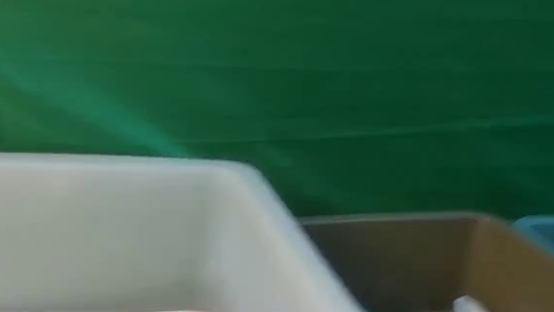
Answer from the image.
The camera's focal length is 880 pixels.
1. If I'm looking through this camera, how far away is point (469, 166)? Round it.
The camera is 0.76 meters from point (469, 166).
2. What's the depth to point (233, 12)? Round it.
The camera is 0.65 meters from point (233, 12).
3. What distance is point (134, 86) from the camera at? Round it.
About 0.64 meters.
4. does the camera sit more than 1 meter from point (351, 67)
no
5. Guess how far point (290, 201) is from the lens. Round it.
Roughly 0.71 meters.
6. Can you measure point (290, 201) to point (465, 135)? Round it.
Estimated: 0.16 meters.
7. What is the distance between the camera and point (517, 251)? Round it.
Looks like 0.71 meters.
